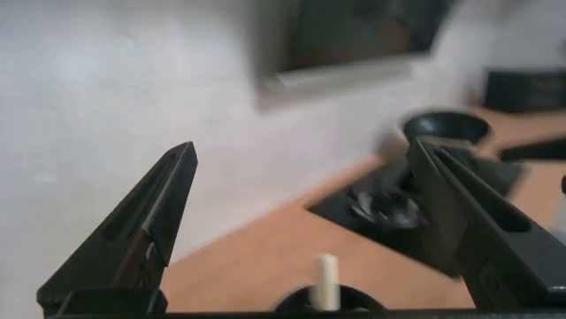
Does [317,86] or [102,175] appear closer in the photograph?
[102,175]

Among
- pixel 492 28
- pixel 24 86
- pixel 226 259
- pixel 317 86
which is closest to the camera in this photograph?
pixel 24 86

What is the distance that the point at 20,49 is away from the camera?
42.5 cm

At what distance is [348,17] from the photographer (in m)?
0.64

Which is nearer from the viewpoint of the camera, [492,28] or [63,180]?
[63,180]

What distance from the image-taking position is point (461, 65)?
56.55 inches

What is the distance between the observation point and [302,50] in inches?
25.17

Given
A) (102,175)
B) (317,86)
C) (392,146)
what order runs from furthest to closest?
(392,146)
(317,86)
(102,175)

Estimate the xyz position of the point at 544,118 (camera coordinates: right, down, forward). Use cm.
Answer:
(134.4, -22.9, 144.3)

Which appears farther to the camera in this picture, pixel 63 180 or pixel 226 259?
pixel 226 259

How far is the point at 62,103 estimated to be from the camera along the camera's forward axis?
1.551 feet

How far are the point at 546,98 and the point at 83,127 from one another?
195.0 cm

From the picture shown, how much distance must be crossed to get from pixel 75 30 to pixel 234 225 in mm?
555

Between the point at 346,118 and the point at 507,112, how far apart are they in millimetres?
1054

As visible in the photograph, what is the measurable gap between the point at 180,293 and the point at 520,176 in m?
1.06

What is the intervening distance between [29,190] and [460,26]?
5.403 feet

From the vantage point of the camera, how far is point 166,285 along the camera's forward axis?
599 millimetres

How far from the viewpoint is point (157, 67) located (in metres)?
0.56

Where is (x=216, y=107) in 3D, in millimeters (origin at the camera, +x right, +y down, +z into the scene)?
(-152, -130, 673)

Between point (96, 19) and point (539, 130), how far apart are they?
1.69m

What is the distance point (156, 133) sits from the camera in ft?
1.94

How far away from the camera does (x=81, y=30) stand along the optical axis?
469 millimetres

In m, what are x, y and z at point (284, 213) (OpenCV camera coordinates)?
(0.010, 0.152, 0.864)
